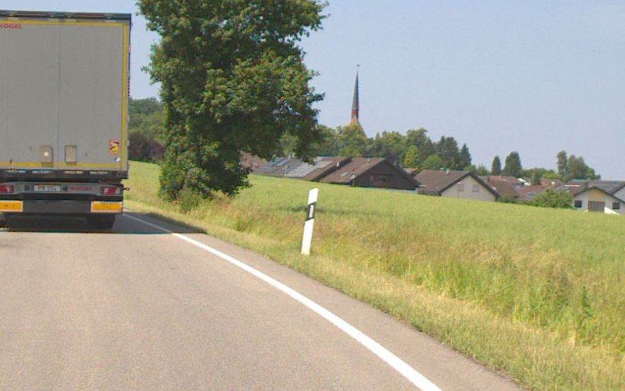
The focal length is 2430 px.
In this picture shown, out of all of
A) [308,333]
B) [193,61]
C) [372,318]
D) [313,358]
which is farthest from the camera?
[193,61]

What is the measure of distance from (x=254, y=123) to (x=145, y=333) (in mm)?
58062

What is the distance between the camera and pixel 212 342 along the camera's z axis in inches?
758

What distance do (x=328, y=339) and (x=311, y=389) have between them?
164 inches

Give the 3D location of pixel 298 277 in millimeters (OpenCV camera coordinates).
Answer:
(-167, 978, 29285)

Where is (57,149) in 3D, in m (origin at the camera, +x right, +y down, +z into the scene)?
(-4.50, -0.81, 42.85)

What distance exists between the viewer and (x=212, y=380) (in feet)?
53.1

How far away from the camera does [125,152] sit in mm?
43027

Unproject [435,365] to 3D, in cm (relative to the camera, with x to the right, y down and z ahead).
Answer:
(88, 121, 1739)

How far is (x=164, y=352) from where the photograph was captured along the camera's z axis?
18.4 metres

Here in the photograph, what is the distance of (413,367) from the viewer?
680 inches

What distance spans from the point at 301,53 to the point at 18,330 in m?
58.3

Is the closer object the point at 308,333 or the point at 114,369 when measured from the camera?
the point at 114,369

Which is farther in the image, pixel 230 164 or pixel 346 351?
pixel 230 164

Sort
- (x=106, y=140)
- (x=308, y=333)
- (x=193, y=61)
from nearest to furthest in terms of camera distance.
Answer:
(x=308, y=333) → (x=106, y=140) → (x=193, y=61)

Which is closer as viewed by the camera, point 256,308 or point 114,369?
point 114,369

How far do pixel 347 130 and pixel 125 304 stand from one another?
55667 mm

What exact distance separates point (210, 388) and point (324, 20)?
62921mm

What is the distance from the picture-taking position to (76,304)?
77.9ft

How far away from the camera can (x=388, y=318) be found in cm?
2215

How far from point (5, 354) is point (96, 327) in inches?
109

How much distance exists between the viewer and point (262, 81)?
77.1m

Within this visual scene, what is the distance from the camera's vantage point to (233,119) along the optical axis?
77.6 metres
